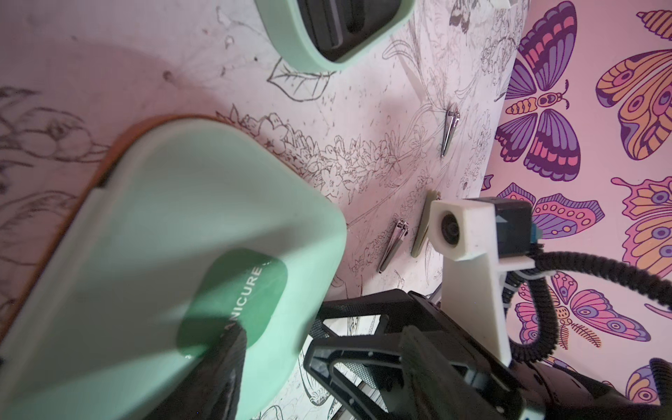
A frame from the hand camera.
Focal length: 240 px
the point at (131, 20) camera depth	7cm
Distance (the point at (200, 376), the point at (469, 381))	12cm
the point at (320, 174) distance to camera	14cm
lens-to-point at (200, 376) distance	7cm
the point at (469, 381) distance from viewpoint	12cm
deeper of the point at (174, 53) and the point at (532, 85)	the point at (532, 85)
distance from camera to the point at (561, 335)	53cm
